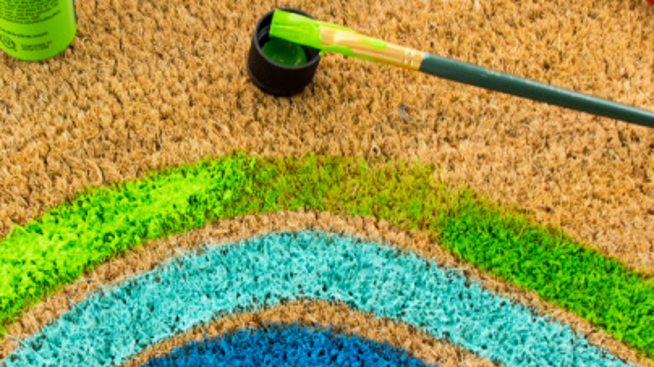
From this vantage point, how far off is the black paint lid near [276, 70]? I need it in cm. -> From the viewpoint of this photo, the black paint lid near [276, 70] is 42.2 cm away.
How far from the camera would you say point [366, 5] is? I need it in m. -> The camera is separated from point [366, 5] by 0.456 m.
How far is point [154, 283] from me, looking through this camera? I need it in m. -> The distance between the lens and point [154, 283] is 0.409 m.
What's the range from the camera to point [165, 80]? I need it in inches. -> Point [165, 80] has a depth from the camera of 17.5 in.
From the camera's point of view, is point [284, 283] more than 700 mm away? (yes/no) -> No
